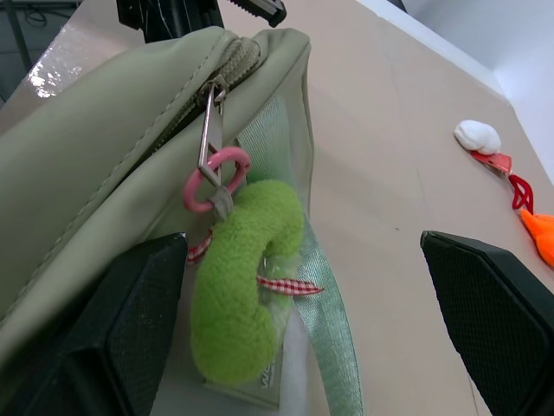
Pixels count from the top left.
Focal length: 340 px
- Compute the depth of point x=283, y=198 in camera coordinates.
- The depth is 5.2 in.
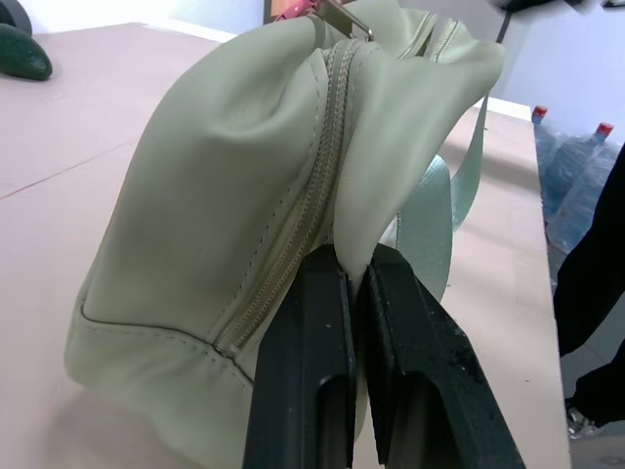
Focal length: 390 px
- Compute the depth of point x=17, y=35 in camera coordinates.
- The depth is 17.0 in.
